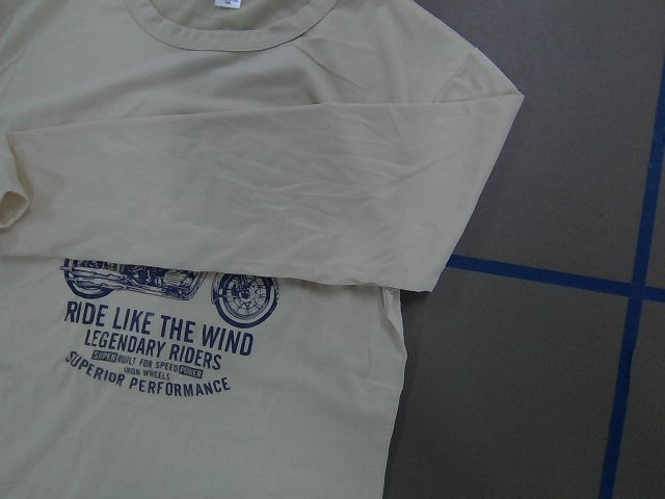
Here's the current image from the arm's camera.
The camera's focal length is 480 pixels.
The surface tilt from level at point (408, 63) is 0°.
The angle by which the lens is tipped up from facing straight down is 5°.
